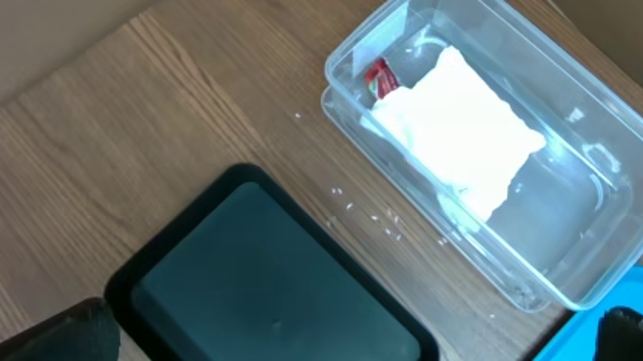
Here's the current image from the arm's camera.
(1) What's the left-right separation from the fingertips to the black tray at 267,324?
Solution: Left 0.09 meters.
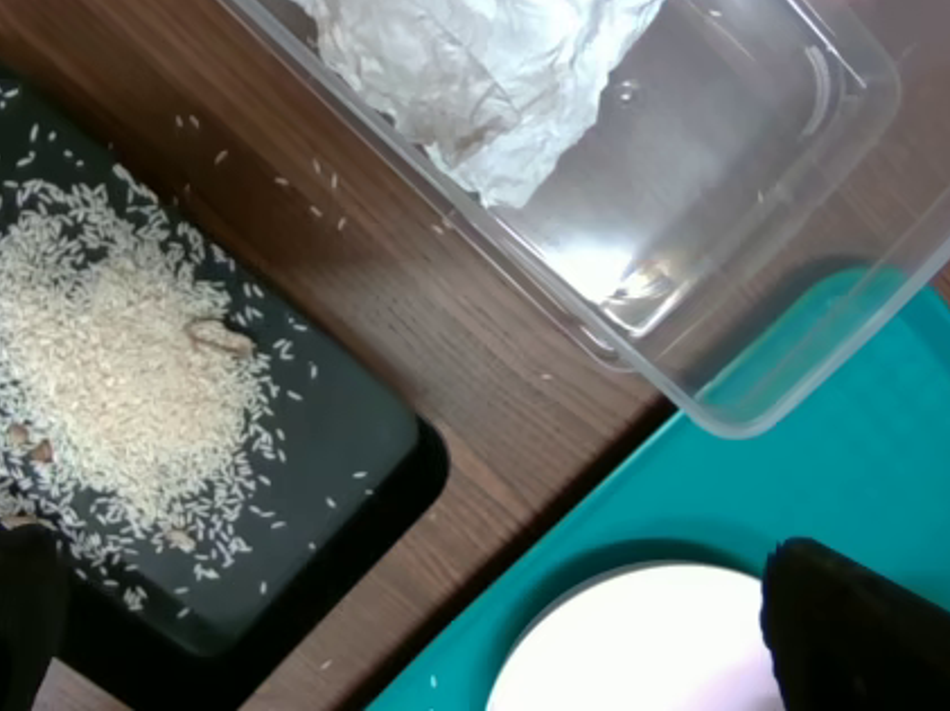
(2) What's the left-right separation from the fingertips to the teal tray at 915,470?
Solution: Right 0.26 meters.
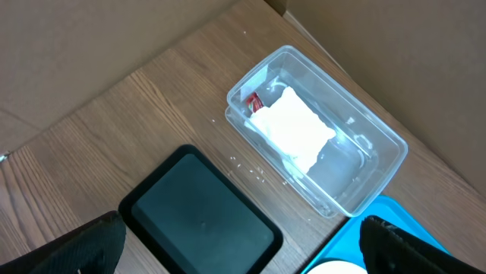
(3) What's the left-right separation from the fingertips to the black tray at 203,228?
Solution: Left 0.08 meters.
